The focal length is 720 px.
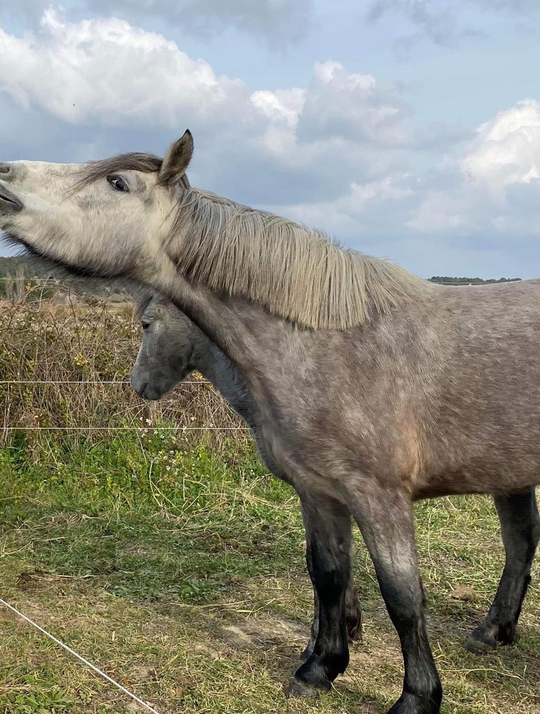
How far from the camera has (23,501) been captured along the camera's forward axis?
20.0 ft

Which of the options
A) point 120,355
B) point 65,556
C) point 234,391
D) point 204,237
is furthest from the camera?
point 120,355

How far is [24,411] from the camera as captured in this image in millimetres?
6821

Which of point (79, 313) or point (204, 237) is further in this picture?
point (79, 313)

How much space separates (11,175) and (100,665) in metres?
2.35

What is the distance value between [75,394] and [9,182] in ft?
14.2

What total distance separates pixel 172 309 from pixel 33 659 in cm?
205

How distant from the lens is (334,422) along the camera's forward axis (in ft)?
9.55

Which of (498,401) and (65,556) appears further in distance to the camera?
(65,556)

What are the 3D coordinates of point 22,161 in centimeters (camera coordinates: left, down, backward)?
(99, -78, -287)

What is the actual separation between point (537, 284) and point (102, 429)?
15.2 ft

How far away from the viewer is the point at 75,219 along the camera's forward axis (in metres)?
2.82

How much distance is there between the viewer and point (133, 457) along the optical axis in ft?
21.5

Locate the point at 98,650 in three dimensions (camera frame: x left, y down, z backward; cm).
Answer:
(88, 151, -369)

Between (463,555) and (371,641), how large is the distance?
1641 millimetres

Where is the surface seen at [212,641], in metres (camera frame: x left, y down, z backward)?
(0.31, 1.54, -3.89)

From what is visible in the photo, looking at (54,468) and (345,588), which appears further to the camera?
(54,468)

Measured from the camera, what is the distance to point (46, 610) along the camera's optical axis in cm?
424

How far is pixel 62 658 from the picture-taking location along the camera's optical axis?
3.52 metres

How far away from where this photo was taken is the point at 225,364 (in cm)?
406

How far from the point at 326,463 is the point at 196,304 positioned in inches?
33.9

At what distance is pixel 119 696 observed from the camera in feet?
10.5

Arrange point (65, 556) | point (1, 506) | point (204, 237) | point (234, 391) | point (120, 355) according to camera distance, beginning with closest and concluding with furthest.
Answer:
point (204, 237) < point (234, 391) < point (65, 556) < point (1, 506) < point (120, 355)
